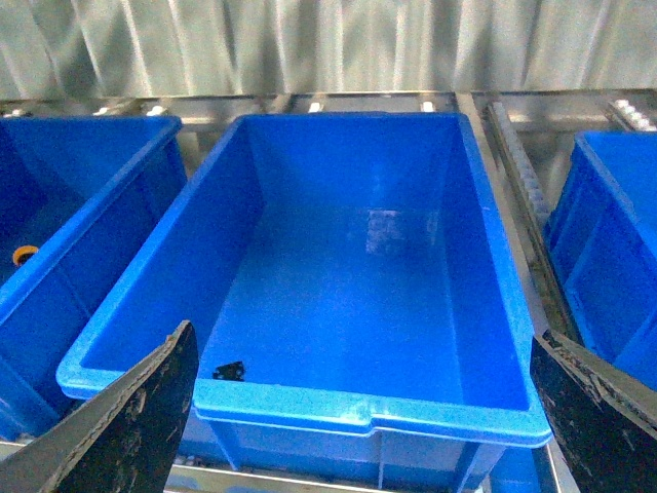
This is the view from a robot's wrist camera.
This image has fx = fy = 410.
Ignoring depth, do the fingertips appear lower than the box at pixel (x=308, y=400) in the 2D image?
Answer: No.
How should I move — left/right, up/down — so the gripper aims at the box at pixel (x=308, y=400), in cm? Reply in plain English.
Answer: Move 2.2 cm to the left and 15.0 cm down to align with the box.
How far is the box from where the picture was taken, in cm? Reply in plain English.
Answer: Roughly 26.9 cm.
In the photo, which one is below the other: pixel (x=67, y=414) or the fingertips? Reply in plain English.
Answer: In the photo, pixel (x=67, y=414) is below the fingertips.
